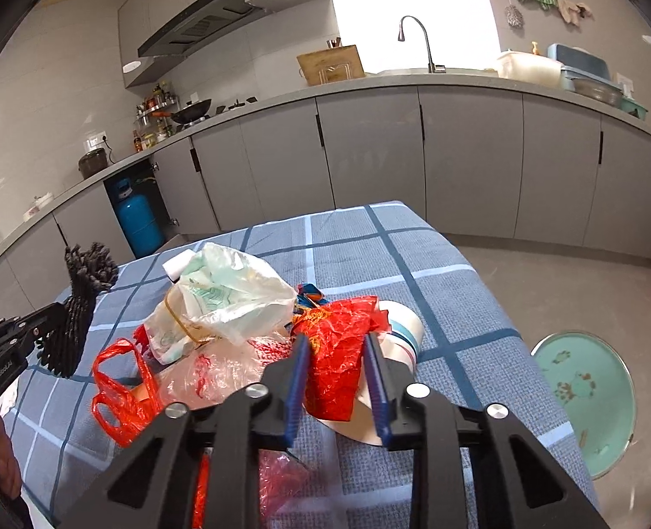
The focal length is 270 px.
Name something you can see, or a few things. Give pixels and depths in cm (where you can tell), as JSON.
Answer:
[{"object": "red plastic bag", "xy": [120, 389]}, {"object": "teal basin", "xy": [590, 398]}, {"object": "white paper cup", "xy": [398, 333], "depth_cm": 15.6}, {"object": "white-green plastic bag", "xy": [220, 302], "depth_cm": 13.7}, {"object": "crumpled red wrapper", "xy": [338, 350], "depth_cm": 10.9}]

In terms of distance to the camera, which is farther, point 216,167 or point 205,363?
point 216,167

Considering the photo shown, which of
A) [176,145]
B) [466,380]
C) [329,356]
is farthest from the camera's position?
[176,145]

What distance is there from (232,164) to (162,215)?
885 millimetres

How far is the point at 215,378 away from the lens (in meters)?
0.135

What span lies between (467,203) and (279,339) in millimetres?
1093

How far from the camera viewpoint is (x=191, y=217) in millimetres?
1671

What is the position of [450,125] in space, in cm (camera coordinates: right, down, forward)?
(47.4, -53.9, 85.4)

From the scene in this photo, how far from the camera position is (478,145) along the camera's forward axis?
851 mm

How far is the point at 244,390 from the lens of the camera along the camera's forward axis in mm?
74

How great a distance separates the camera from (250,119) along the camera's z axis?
113.3 cm

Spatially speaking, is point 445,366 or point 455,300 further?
point 455,300

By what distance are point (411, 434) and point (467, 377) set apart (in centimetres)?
14.3

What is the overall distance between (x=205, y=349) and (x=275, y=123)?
1.199 metres

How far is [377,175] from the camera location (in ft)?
3.598

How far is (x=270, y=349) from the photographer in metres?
0.162

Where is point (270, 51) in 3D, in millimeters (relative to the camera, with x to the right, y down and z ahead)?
(-381, -1432, 1349)

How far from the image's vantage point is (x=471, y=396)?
15.5 centimetres
